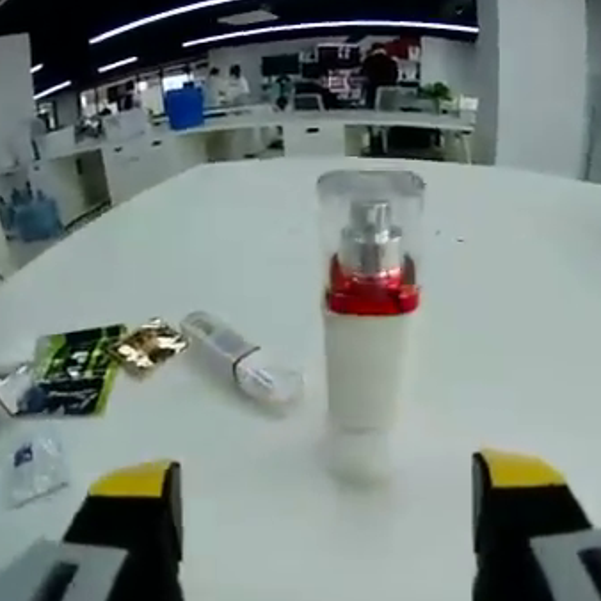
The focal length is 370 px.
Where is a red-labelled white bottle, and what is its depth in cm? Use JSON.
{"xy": [370, 208], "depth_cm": 13.0}
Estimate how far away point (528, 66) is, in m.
1.860
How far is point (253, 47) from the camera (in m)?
4.766
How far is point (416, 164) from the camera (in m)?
0.928
